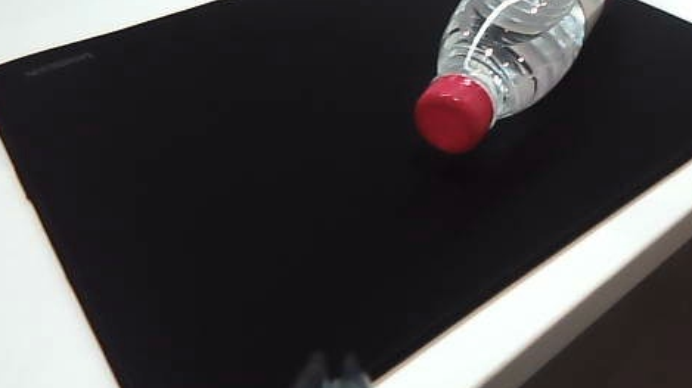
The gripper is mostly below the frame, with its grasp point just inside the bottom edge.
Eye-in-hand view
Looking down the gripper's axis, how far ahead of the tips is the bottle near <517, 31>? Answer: ~222 mm.
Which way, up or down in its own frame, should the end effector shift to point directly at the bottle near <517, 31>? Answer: Down.
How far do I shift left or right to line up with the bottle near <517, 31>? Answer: Right: 62 mm.
